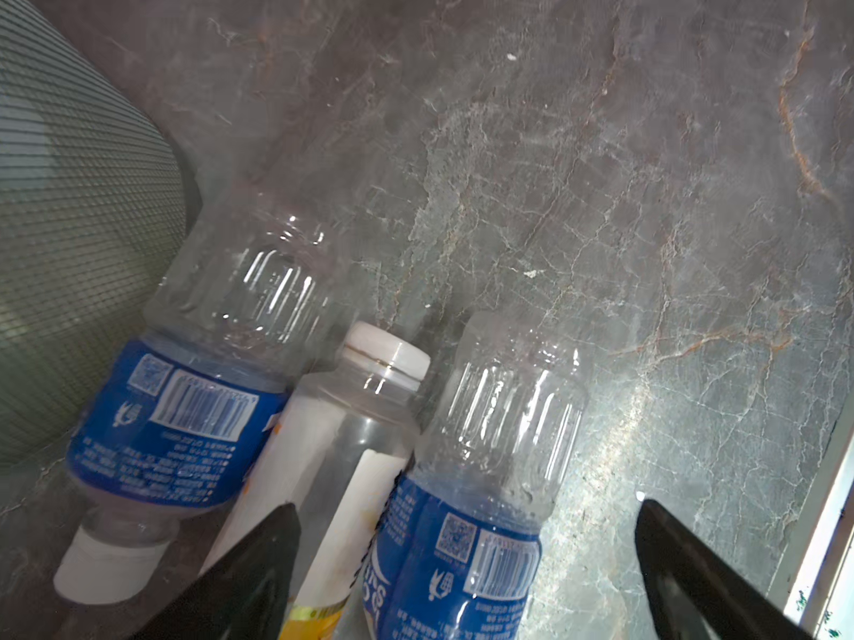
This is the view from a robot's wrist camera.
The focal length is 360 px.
Q1. Is the Pocari Sweat bottle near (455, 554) aligned with the gripper to within 2 inches, going by the line the gripper points along? Answer yes or no.
A1. yes

Q2. right or left: where does the Pocari Sweat bottle near (455, 554) have to go to get to the blue-labelled bottle near (169, 438)?
A2. left

Q3. which way does the blue-labelled bottle near (169, 438) move in the image to get to the Pocari Sweat bottle near (455, 554), up or down?
A3. down

